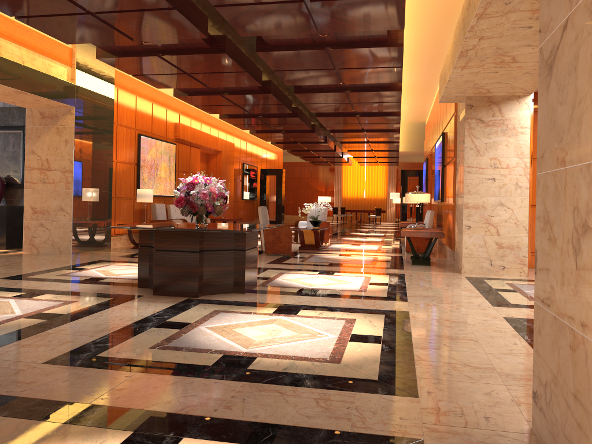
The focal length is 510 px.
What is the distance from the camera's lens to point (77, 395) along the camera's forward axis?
270 cm

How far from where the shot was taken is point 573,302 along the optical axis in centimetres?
189

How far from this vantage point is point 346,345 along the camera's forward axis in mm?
3755

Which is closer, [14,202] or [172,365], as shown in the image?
[172,365]

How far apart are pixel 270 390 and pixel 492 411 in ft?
3.81

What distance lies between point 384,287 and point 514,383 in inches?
136

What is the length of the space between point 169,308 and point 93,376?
1928mm

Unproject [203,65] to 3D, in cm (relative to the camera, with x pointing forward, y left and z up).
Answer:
(847, 153, 225)

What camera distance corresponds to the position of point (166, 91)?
1348cm

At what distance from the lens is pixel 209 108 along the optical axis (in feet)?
40.7

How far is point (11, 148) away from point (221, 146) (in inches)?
282

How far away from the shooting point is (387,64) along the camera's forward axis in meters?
8.17

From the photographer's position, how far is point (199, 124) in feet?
51.3

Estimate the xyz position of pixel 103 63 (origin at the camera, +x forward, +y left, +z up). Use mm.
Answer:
(10388, 3910, 2791)

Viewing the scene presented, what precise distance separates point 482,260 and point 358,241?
6.53 m

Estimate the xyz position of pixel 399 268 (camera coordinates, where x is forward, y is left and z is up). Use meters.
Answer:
(8.41, -1.69, -1.10)

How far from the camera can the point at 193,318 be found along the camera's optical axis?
177 inches

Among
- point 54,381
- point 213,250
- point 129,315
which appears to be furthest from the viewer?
point 213,250

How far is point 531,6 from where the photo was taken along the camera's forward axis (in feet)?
14.1

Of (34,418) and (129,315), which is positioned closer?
(34,418)

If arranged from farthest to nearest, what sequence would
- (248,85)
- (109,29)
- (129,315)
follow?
(248,85)
(109,29)
(129,315)

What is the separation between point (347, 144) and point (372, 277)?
1241 cm

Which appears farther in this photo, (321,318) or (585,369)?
(321,318)
